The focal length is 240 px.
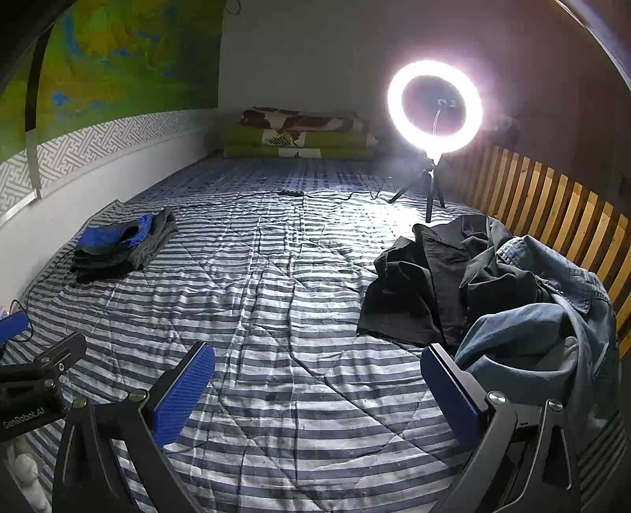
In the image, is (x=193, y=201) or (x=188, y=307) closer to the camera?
(x=188, y=307)

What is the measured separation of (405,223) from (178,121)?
4.343 ft

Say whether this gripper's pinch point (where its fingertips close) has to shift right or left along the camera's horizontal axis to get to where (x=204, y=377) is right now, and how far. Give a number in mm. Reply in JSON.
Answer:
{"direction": "left", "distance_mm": 48}

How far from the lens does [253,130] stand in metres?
1.21

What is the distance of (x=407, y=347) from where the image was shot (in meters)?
0.28

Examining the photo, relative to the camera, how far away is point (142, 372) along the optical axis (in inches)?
8.90

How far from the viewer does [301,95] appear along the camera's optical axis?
1380 millimetres

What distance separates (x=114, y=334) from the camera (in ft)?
0.87

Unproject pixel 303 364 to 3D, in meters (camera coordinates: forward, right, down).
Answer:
(0.263, -0.015, 0.101)

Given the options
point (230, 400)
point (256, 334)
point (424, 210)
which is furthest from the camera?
point (424, 210)

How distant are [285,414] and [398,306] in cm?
20.7

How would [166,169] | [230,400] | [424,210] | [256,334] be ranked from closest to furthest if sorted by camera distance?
[230,400] < [256,334] < [424,210] < [166,169]

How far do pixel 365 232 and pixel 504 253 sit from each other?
0.965 ft

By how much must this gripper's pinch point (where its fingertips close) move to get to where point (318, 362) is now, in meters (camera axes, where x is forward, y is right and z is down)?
(0.137, 0.001, 0.062)

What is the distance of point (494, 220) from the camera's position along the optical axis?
1.216ft

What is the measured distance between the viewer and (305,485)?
155 mm

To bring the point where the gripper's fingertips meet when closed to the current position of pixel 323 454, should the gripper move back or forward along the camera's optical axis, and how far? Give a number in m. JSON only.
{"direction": "forward", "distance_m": 0.052}

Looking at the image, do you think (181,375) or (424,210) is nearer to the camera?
(181,375)

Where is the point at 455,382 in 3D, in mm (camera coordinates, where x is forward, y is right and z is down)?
(70, 48, 38)

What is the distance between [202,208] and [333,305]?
514 mm

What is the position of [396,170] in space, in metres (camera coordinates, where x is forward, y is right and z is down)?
(1.082, 0.387, -0.502)

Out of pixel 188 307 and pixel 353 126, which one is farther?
pixel 353 126

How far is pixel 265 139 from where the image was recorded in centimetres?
123.6

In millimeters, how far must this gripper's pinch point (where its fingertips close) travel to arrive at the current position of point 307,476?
145

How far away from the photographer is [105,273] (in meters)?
0.36

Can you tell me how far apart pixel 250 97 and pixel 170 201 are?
3.975 feet

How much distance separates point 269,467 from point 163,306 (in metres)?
0.28
